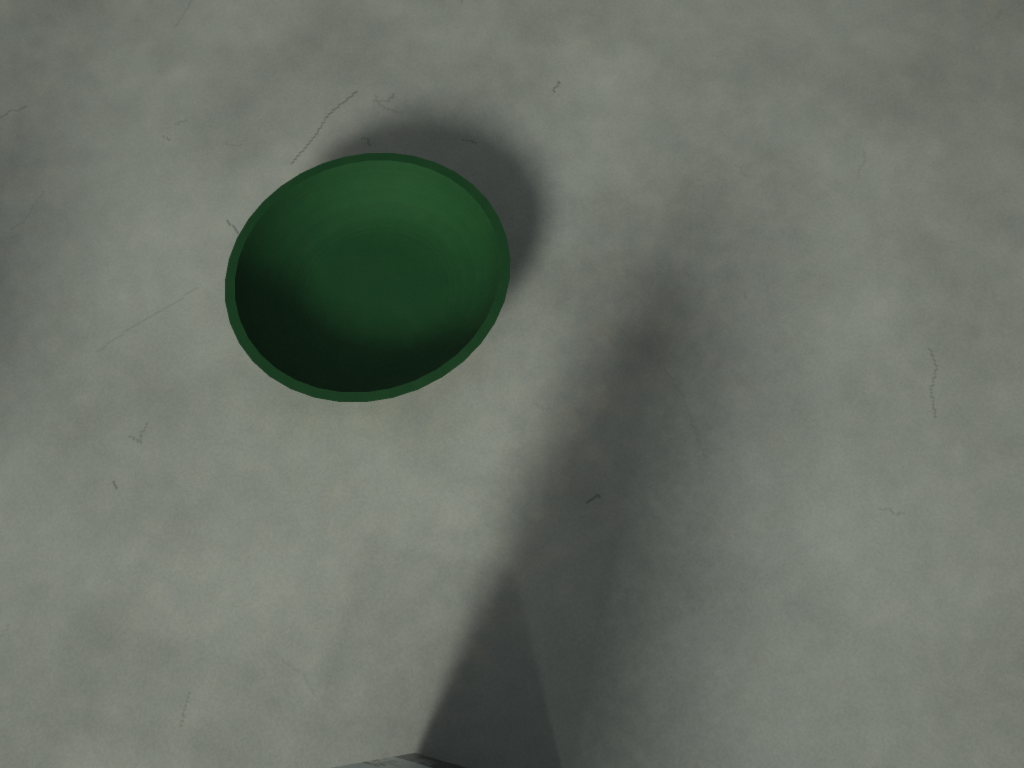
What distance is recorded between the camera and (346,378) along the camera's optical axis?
241 mm

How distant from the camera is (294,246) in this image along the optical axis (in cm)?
26.1

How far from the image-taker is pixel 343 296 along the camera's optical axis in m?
0.258

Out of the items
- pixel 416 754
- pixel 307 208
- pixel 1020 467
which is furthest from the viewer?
pixel 307 208

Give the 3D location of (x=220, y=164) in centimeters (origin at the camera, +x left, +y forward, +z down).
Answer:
(10.2, 28.5, -7.7)

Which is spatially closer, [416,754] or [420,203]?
[416,754]

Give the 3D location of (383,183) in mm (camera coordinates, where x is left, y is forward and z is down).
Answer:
(42, 263, -65)

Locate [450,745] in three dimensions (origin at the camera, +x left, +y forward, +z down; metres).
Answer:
(0.016, 0.209, 0.093)

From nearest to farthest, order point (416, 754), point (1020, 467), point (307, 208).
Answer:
1. point (416, 754)
2. point (1020, 467)
3. point (307, 208)

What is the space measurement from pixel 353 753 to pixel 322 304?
0.429 feet

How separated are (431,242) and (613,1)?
125mm

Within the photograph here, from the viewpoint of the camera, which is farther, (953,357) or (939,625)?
(953,357)

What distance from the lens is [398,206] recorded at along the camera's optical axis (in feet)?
0.871

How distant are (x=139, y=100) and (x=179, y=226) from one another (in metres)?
0.060

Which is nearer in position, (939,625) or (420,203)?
(939,625)

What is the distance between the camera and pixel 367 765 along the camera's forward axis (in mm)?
147

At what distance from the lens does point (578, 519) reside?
0.230 meters

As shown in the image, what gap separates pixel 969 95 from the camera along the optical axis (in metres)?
0.282

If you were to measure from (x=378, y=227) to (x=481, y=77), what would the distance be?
7.4 centimetres

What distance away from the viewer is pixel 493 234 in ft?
0.811

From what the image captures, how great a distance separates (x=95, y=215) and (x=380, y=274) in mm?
105

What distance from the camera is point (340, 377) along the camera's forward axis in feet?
0.792

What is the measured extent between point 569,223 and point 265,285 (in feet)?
0.327
